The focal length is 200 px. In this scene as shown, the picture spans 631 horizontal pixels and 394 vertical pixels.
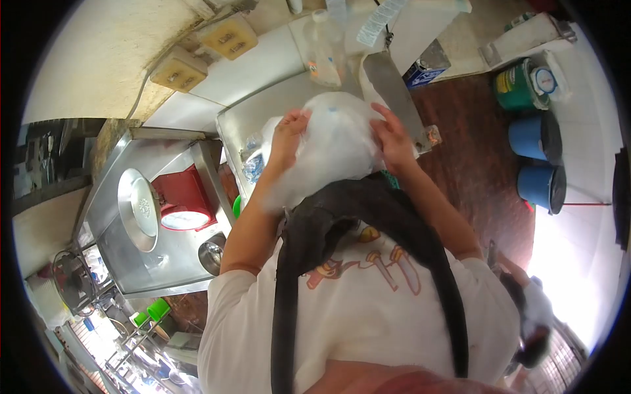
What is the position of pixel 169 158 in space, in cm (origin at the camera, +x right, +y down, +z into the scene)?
(-74.2, -20.2, 78.0)

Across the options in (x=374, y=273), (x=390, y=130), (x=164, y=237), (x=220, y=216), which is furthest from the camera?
(x=164, y=237)

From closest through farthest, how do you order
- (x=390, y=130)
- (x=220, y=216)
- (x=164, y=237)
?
(x=390, y=130), (x=220, y=216), (x=164, y=237)

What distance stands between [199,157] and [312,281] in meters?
0.703

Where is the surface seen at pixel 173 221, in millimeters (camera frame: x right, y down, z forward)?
(-571, 84, 636)

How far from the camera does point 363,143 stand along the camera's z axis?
0.314 m

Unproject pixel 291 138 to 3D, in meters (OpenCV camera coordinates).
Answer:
(-0.056, -0.118, 0.381)

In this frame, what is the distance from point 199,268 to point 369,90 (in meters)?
1.068

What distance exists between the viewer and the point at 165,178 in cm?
53.9

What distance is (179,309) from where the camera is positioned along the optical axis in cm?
204.6

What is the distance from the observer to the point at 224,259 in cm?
36.6

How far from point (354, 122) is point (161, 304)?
10.008ft

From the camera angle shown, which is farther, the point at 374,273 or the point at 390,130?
the point at 390,130

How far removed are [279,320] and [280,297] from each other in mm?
30

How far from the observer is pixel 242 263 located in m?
0.359

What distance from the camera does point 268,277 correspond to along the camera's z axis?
238 mm

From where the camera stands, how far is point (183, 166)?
2.284 ft

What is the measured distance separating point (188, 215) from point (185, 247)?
29.0 cm

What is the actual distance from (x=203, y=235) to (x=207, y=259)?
107mm

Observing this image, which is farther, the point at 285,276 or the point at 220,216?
the point at 220,216

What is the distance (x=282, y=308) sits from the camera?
0.622 ft

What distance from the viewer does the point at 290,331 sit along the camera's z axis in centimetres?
16.7
